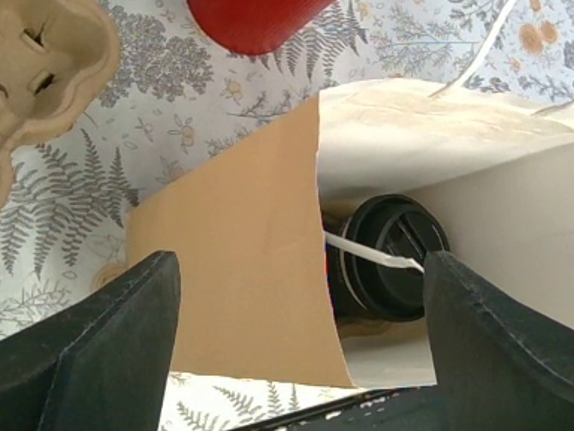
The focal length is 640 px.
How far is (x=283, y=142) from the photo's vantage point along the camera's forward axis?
0.877 feet

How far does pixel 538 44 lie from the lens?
76.3cm

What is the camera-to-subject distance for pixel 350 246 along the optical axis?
39.5 centimetres

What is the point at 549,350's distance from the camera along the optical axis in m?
0.086

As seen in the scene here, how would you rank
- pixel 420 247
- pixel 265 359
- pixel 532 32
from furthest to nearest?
pixel 532 32, pixel 420 247, pixel 265 359

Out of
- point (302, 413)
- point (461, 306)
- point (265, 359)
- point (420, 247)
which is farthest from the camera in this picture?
point (302, 413)

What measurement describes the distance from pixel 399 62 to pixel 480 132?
31.4 cm

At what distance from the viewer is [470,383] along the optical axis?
109 mm

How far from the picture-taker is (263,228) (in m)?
0.280

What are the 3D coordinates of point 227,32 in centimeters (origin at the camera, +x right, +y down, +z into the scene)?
(-4.8, -15.1, 52.5)

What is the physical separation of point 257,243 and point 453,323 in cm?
17.0

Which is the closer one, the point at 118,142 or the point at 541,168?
the point at 541,168

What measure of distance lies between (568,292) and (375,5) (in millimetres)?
374

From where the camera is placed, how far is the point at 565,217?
1.279 feet

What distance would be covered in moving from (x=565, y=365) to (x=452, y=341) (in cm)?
4.2

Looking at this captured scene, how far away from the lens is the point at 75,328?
0.098 meters

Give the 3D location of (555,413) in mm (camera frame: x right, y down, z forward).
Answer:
(30, 22, 72)

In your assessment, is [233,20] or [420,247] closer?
[420,247]

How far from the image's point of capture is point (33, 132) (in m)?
0.389

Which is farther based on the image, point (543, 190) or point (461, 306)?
point (543, 190)

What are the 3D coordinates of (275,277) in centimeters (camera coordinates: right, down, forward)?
(-0.4, 2.6, 27.3)

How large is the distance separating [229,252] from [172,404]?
0.211 meters
